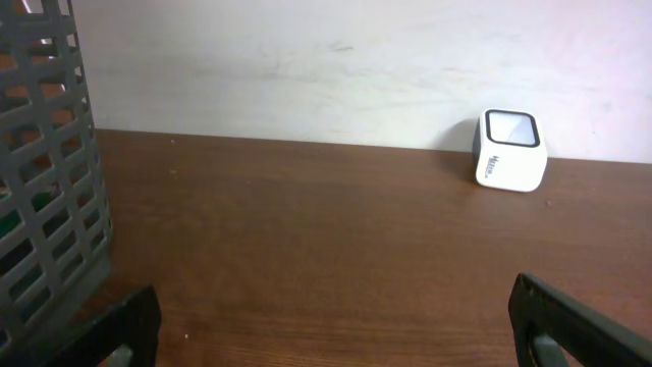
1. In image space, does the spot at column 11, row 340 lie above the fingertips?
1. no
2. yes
1
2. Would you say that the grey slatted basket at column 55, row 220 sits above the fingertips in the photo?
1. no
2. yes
2
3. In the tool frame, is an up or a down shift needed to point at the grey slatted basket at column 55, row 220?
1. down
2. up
1
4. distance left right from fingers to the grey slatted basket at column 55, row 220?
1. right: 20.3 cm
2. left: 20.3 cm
2
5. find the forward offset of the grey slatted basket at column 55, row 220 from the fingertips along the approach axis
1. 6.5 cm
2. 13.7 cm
2
